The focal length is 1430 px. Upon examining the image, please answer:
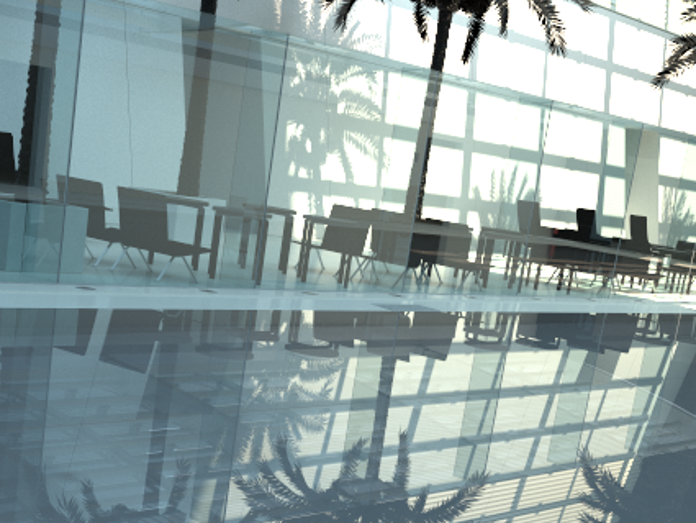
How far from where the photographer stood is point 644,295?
23633 mm

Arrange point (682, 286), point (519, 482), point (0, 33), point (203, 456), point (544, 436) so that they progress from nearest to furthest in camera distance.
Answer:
point (203, 456) < point (519, 482) < point (544, 436) < point (0, 33) < point (682, 286)

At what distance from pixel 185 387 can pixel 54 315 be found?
110 inches

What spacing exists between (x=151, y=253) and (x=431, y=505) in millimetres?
7882

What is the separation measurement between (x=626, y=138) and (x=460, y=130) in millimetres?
4514

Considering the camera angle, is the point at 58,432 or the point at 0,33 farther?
the point at 0,33

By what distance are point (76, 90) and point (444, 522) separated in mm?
7770

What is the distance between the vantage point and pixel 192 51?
1451 cm

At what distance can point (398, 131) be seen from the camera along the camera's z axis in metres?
17.4

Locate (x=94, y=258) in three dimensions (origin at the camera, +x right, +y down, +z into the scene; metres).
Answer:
(-2.41, -0.02, 13.83)

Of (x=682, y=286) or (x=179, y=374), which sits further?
(x=682, y=286)

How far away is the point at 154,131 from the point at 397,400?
5196 mm

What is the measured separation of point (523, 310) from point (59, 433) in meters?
11.9

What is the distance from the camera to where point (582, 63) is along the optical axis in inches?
1368

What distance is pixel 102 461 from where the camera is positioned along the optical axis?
6913 mm

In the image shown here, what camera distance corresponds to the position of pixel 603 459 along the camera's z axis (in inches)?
354

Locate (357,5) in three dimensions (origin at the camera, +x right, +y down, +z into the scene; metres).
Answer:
(0.17, -4.55, 27.66)

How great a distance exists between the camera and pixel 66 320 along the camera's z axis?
37.9 ft

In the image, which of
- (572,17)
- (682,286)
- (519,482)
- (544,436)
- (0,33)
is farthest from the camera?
(572,17)

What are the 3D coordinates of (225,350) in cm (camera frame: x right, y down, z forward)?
(-96, 69, 1127)

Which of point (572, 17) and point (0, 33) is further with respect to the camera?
point (572, 17)

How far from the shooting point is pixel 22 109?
12.9 meters

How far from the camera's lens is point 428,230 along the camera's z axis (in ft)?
60.0
